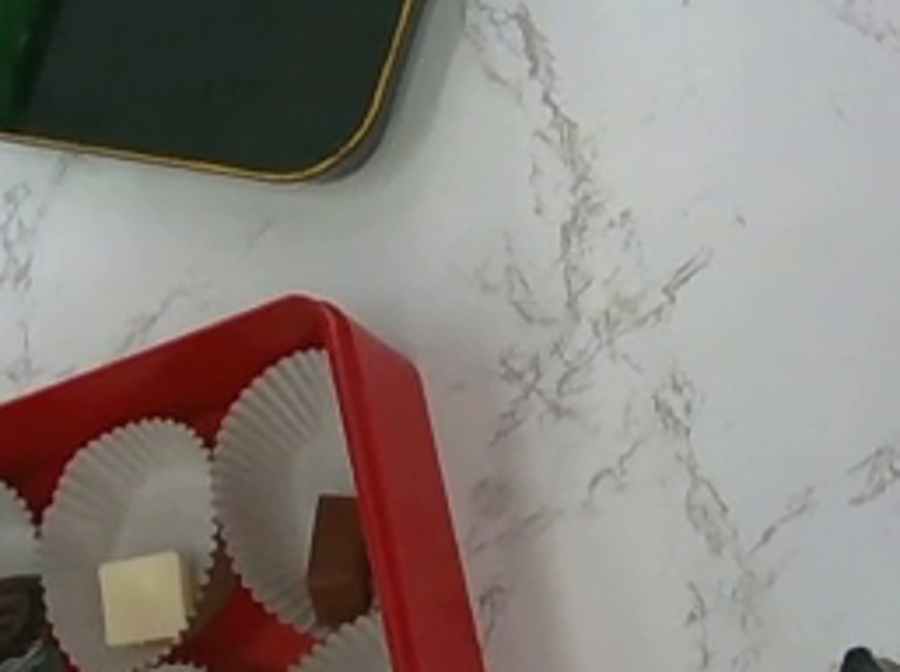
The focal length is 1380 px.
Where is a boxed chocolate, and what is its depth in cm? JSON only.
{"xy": [145, 600], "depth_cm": 43.4}
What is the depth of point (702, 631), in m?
0.39
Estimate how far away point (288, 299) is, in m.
0.39
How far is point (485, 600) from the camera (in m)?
0.41
